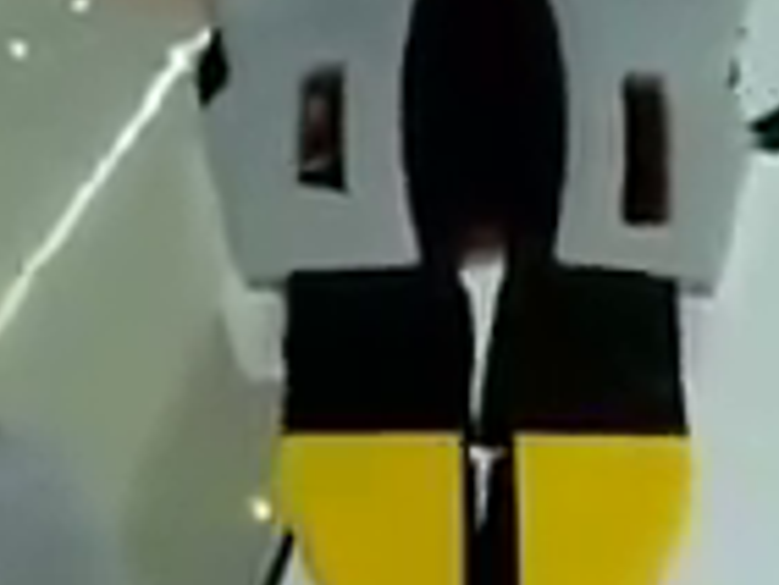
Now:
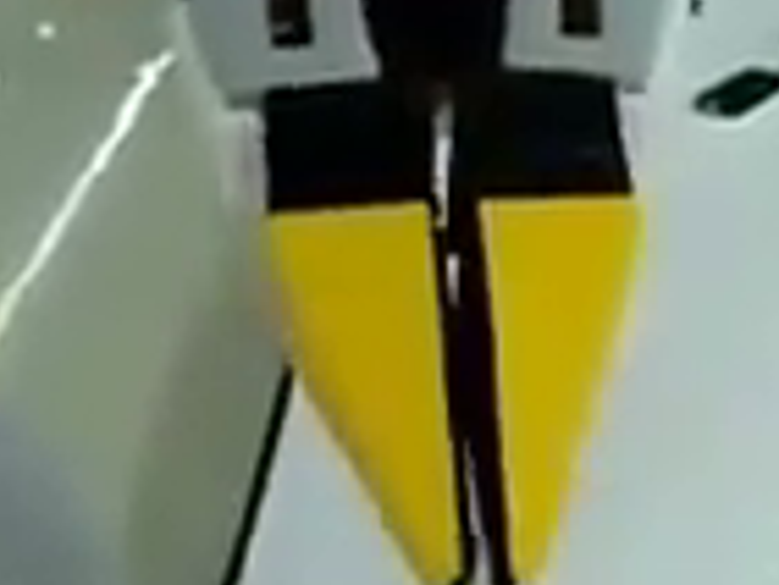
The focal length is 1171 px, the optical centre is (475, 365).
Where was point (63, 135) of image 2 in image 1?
[92, 109]
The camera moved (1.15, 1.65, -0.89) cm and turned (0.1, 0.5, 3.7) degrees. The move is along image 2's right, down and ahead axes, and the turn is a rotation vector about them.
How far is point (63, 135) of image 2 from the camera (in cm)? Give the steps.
Same point in image 1: (92, 109)
Lens distortion: too large to triangulate
Depth by eye ≈ 289.7 cm
